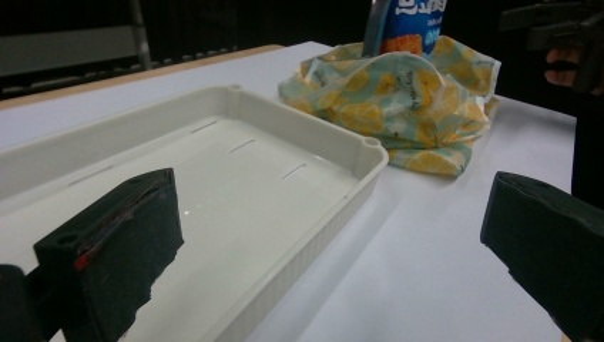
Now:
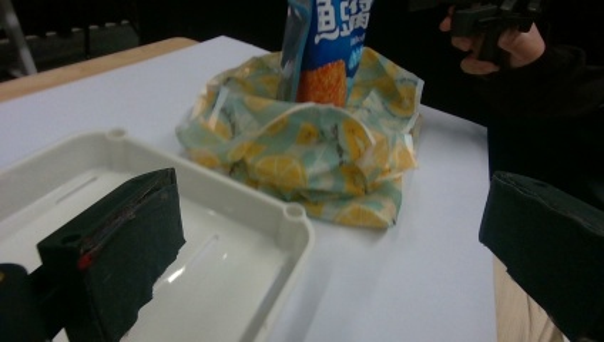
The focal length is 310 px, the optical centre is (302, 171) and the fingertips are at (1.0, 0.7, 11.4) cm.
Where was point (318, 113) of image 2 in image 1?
[396, 59]
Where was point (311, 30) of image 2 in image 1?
[392, 3]
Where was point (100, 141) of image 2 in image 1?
[222, 93]
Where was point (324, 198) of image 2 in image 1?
[397, 146]
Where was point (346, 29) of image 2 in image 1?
[424, 7]
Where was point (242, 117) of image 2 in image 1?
[331, 75]
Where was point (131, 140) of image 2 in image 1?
[246, 91]
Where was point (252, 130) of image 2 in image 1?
[339, 82]
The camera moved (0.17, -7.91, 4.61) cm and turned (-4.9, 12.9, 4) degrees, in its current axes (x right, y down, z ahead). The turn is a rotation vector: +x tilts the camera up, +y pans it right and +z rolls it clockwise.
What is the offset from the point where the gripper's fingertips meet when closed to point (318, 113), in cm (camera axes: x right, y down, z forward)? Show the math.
Match in image 1: (396, 59)
Lens distortion: small
With the camera's turn undone = (396, 59) rotated by (4.9, -12.9, -4) degrees = (317, 29)
Shift in y = 29 - 113 = -84 px
Pixels from centre = 29 - 171 = -142 px
Depth = (focal length * move down - pixels from centre * move ahead) / shift = (310 * (-7.91) - (-142) * 4.61) / (-84) = (-2452.1 - (-654.62)) / (-84) = -1797.48 / (-84) = 21.4 cm
Right of the camera = (x - centre x) * depth / focal length = (318 - 302) * 21.4 / 310 = 1.1 cm
Down from the camera = (y - centre y) * depth / focal length = (113 - 171) * 21.4 / 310 = -4.0 cm
Offset = (right, down, depth) - fingertips = (1.1, -4.0, 21.4) - (1.0, 0.7, 11.4) = (0.1, -4.7, 10.0) cm
Would the fingertips close on that exact spot? no
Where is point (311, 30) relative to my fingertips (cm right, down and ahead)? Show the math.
Match in image 1: (392, 3)
Lens distortion: small
With the camera's turn undone = (392, 3) rotated by (4.9, -12.9, -4) degrees = (310, -30)
Shift in y = -30 - 30 = -60 px
Pixels from centre = -30 - 171 = -201 px
Depth = (focal length * move down - pixels from centre * move ahead) / shift = (310 * (-7.91) - (-201) * 4.61) / (-60) = (-2452.1 - (-926.61)) / (-60) = -1525.49 / (-60) = 25.4 cm
Right of the camera = (x - centre x) * depth / focal length = (311 - 302) * 25.4 / 310 = 0.7 cm
Down from the camera = (y - centre y) * depth / focal length = (30 - 171) * 25.4 / 310 = -11.6 cm
Offset = (right, down, depth) - fingertips = (0.7, -11.6, 25.4) - (1.0, 0.7, 11.4) = (-0.3, -12.3, 14.0) cm
Would the fingertips close on that exact spot? no
